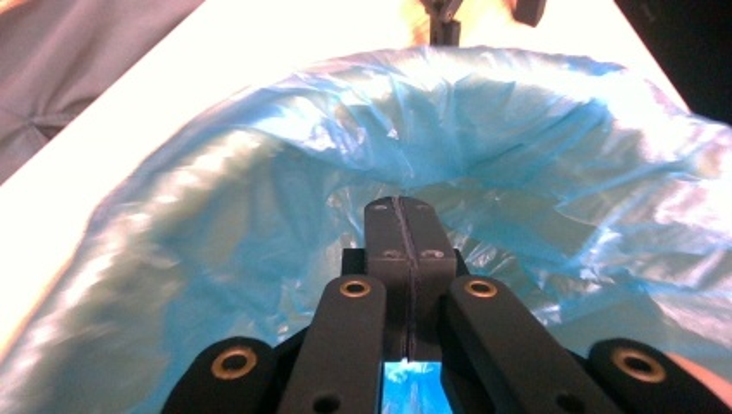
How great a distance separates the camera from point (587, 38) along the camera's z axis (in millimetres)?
370

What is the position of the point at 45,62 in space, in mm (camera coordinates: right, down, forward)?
(-244, -110, 285)

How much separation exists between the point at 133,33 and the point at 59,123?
0.092 meters

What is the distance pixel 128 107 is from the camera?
0.774 ft

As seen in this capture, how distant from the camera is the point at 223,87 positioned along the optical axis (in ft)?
0.838

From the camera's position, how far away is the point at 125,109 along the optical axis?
0.235 meters

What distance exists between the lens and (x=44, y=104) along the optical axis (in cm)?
28.7

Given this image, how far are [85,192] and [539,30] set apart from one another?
1.278ft

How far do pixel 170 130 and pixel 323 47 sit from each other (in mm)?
124

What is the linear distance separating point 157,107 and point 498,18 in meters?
0.290

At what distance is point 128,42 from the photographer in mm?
304

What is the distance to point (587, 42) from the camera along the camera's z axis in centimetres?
37.0

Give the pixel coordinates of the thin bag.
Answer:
(258,214)

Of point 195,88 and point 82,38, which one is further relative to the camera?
point 82,38

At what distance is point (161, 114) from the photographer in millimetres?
242

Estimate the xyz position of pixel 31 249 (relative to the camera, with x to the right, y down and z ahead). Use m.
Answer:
(-0.195, 0.025, 0.218)

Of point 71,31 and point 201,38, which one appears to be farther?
point 71,31

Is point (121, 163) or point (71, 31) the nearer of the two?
point (121, 163)
